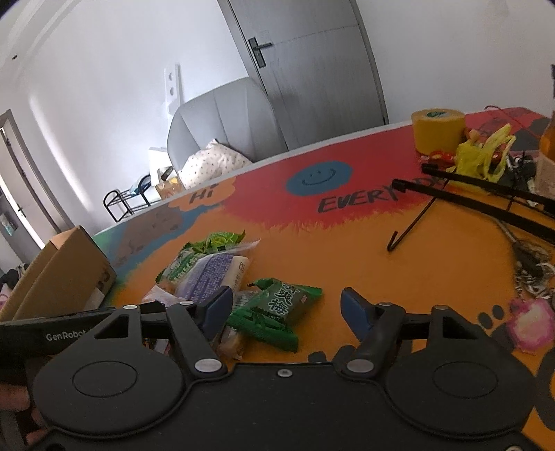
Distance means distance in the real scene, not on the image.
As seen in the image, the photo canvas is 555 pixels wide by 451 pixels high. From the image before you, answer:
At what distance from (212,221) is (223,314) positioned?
0.848 ft

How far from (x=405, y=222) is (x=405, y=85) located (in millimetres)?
1352

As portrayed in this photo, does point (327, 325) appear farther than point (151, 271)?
No

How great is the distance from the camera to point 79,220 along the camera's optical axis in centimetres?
228.8

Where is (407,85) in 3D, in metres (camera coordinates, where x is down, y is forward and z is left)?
(-0.786, 1.144, -0.667)

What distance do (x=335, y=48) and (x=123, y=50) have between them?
1631 mm

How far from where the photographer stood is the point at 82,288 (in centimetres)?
26.0

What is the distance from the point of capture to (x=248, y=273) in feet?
0.833

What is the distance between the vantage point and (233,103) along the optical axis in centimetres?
92.3

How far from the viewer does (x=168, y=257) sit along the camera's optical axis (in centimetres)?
32.9

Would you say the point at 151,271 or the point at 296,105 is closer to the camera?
the point at 151,271

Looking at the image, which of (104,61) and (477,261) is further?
(104,61)

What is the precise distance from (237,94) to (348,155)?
72.4 centimetres

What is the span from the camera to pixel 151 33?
4.341 feet

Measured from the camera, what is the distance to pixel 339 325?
17.7cm

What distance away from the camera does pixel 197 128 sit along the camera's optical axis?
969 mm

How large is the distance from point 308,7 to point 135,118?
158.2 centimetres

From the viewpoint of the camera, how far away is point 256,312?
0.564 ft

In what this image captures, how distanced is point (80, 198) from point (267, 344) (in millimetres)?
3063

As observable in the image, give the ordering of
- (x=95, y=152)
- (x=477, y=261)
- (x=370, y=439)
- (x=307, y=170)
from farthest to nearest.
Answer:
1. (x=95, y=152)
2. (x=307, y=170)
3. (x=477, y=261)
4. (x=370, y=439)

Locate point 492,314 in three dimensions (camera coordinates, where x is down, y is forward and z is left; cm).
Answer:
(6.0, 13.1, -14.4)

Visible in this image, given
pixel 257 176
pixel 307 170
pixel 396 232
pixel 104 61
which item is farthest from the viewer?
pixel 104 61

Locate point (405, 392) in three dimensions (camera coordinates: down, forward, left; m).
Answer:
(0.036, 0.044, -0.026)
